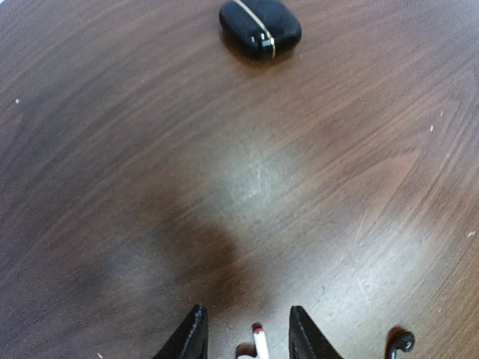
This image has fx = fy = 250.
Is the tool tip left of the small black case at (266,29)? Yes
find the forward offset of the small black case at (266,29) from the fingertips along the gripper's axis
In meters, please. 0.094m
